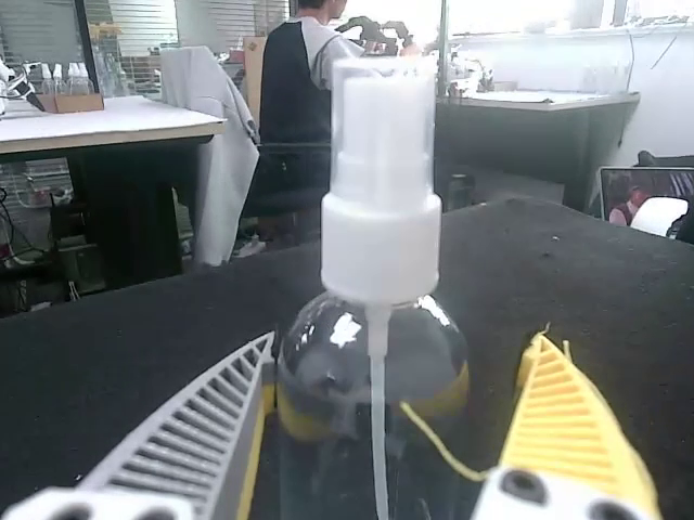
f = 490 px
- pixel x=121, y=432 depth (from camera): 212 mm
- nearer to lens (pixel x=376, y=428 / pixel x=68, y=51): pixel x=376, y=428
- estimated depth of pixel x=452, y=241: 423 mm
- spatial distance pixel x=121, y=432 to pixel x=151, y=297: 127 mm
- farther target (pixel x=586, y=28, pixel x=136, y=232): pixel x=586, y=28
